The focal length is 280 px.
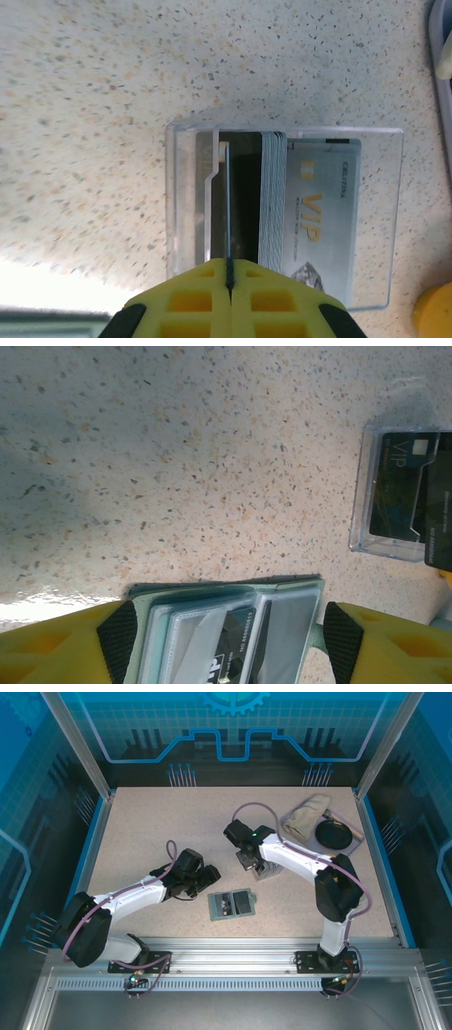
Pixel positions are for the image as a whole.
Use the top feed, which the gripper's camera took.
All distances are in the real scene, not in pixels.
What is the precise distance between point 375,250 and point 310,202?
130mm

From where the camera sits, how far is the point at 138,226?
16.9 centimetres

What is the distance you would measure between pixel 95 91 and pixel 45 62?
2.7cm

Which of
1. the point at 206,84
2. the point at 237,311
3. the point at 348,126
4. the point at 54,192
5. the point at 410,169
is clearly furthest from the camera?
the point at 410,169

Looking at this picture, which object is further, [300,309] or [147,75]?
[147,75]

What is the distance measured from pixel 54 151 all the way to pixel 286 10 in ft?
0.56

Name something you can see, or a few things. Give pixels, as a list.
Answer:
- clear box (187, 211)

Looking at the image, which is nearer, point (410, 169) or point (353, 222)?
point (353, 222)

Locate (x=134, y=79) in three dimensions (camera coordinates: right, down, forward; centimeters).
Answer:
(-5.4, -5.4, 16.0)

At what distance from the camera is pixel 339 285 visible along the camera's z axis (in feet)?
0.47

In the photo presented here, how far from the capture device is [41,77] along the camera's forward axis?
0.475 feet

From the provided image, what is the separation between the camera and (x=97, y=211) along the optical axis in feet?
0.53

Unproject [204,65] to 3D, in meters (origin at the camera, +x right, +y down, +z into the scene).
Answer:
(-0.014, -0.066, 0.172)

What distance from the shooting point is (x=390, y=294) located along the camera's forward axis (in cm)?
24.8

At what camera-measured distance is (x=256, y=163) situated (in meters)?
0.13

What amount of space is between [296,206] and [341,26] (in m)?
0.14

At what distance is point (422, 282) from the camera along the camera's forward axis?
259mm

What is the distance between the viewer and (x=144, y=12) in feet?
0.52
